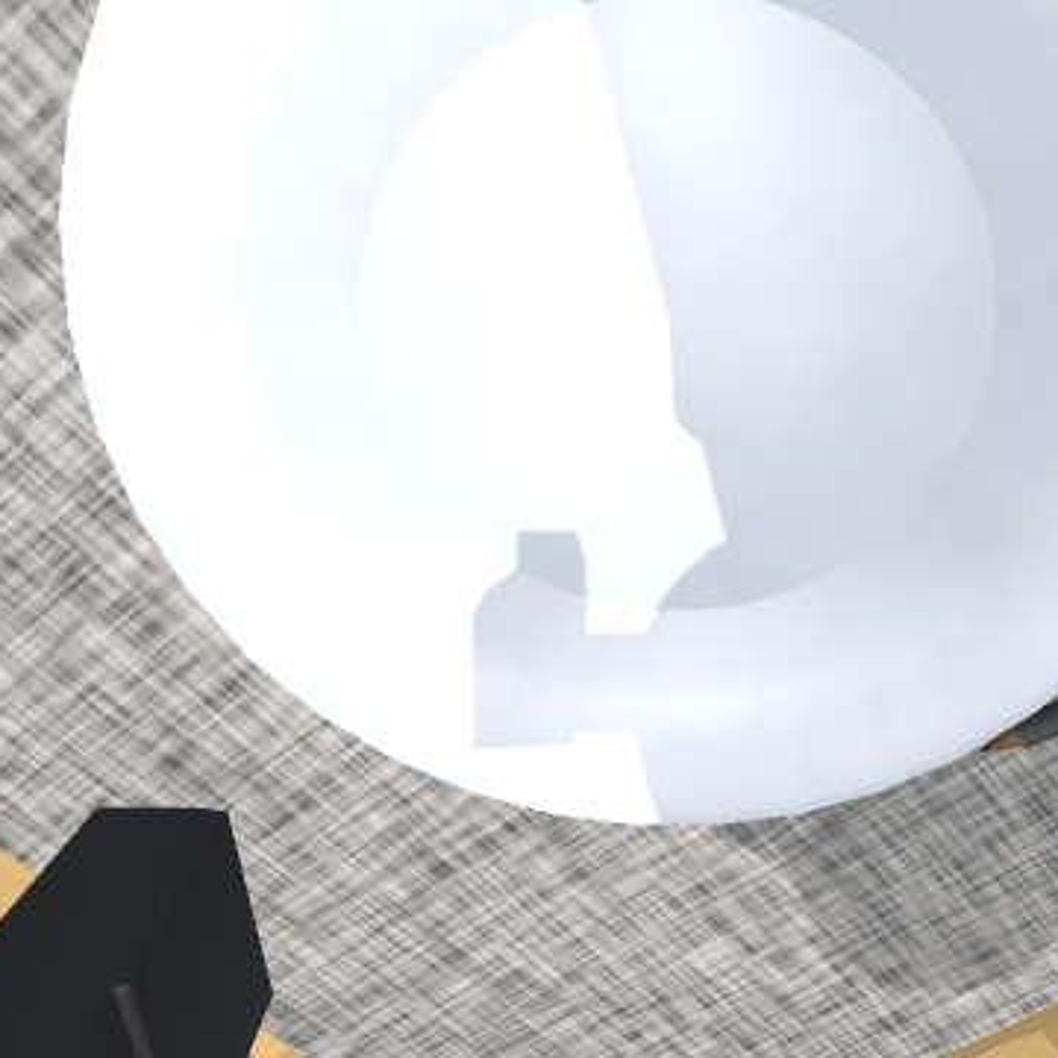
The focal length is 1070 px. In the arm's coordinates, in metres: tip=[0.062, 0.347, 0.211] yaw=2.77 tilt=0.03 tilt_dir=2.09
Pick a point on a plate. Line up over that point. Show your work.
Plate: at (677, 362)
Going straight down, the gripper lands at: (702, 354)
Gap right in the image ≈ -0.005 m
Gap up in the image ≈ -0.002 m
Image right, in the arm's axes = (cos(yaw), sin(yaw)) = (cos(2.77), sin(2.77)) = (-0.932, 0.363)
Image up, in the arm's axes = (-sin(yaw), cos(yaw)) = (-0.363, -0.932)
Move = gap right · image right + gap up · image up = -0.005 · (-0.932, 0.363) + (-0.002) · (-0.363, -0.932) = (0.005, 0.000) m
Goal = tip + move = (0.062, 0.347) + (0.005, 0.000) = (0.067, 0.347) m
Length of the move = √(0.005² + 0.000²) = 0.005 m
Already lined up (within 0.02 m)? 0.005 < 0.02, so yes
